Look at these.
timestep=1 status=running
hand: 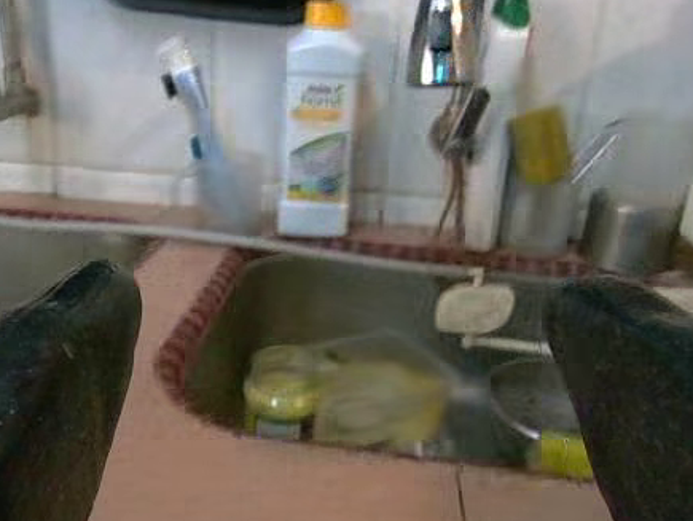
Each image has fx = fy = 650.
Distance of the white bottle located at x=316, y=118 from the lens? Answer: 61 centimetres
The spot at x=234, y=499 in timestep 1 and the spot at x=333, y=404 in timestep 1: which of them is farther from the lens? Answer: The spot at x=333, y=404 in timestep 1
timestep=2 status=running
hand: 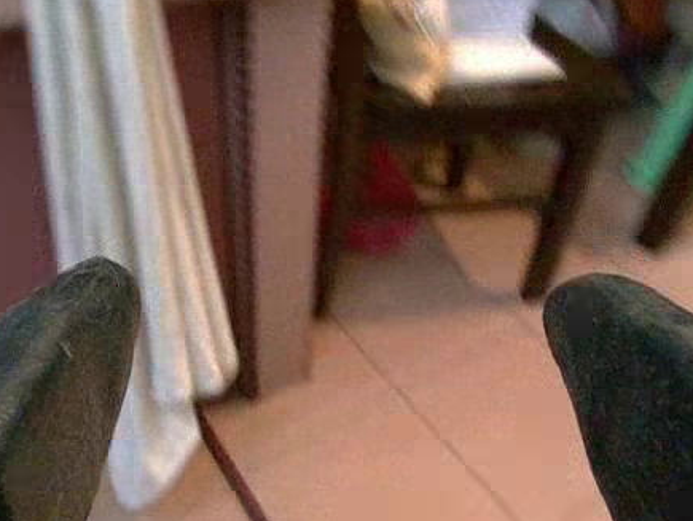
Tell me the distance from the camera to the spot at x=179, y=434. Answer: 77 centimetres
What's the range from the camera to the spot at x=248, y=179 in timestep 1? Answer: 61 centimetres
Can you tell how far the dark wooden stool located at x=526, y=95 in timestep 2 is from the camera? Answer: 90 centimetres
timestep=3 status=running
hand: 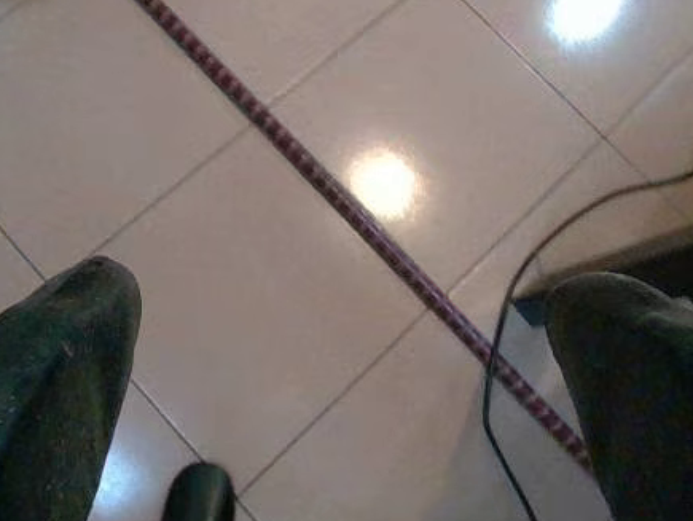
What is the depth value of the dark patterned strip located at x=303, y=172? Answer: 74 centimetres
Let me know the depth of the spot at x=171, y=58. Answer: 75 centimetres
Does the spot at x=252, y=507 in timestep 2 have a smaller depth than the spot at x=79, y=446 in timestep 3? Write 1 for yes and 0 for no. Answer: 0
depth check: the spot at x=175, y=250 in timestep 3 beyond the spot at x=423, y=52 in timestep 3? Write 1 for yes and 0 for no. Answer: 0
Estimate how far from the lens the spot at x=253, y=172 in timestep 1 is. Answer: 62 centimetres
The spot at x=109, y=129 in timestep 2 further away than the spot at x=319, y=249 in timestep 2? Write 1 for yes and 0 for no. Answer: 0
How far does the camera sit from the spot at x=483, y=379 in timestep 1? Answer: 63 centimetres
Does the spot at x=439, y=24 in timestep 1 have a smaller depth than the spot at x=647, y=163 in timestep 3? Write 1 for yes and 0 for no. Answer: 1
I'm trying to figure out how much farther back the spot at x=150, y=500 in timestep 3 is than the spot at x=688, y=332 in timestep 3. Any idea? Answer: 56 centimetres
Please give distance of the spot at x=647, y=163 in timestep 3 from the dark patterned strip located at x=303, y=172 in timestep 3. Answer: 43 centimetres
